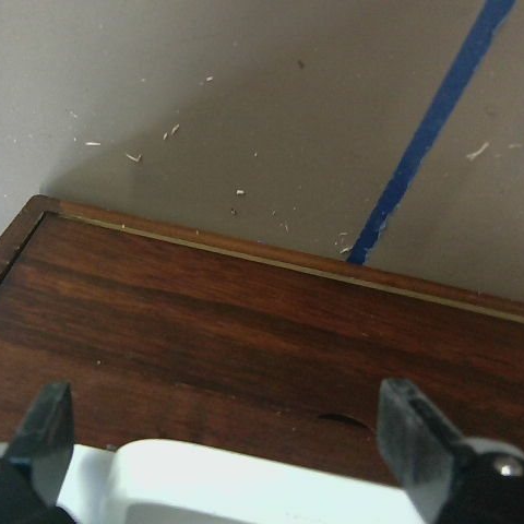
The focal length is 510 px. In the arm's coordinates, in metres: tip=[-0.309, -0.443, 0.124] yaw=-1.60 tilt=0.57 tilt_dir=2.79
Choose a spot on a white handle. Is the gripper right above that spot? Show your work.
White handle: pixel (249, 480)
Going straight down, the gripper lands at: (265, 165)
Error right in the image ≈ 0.011 m (measured parallel to the ground, though from here the point appears left of the landing spot)
Error up in the image ≈ -0.022 m
Image right, in the arm's axes = (cos(yaw), sin(yaw)) = (cos(-1.60), sin(-1.60)) = (-0.029, -1.000)
Image up, in the arm's axes = (-sin(yaw), cos(yaw)) = (1.000, -0.029)
Move = error right × image right + error up × image up = 0.011 × (-0.029, -1.000) + (-0.022) × (1.000, -0.029) = (-0.022, -0.010) m
Target = tip + move = (-0.309, -0.443) + (-0.022, -0.010) = (-0.331, -0.453) m
Length of the move = √((-0.022)² + (-0.010)²) = 0.024 m
Lined up (within 0.02 m)? 0.024 ≥ 0.02, so no
